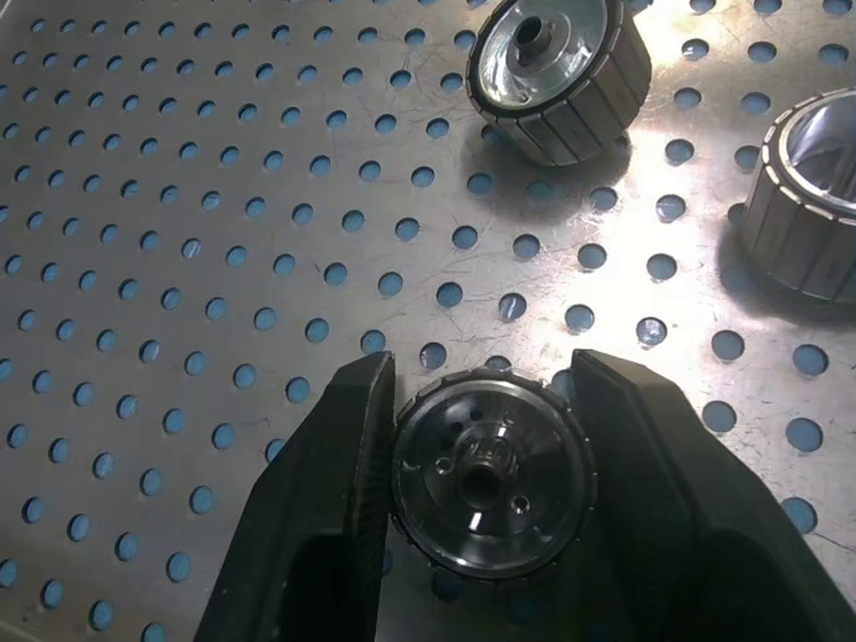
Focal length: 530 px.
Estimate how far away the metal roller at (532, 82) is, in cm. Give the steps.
True size ≈ 3.8 cm
Edge pixels: (467, 82), (649, 82)
Size in pixels = 649 − 467 = 182 px
Depth = focal length × true size ÷ size in pixels = 530 × 3.8 ÷ 182 = 11.1 cm
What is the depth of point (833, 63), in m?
0.117
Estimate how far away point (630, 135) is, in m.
0.123
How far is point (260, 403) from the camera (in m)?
0.126
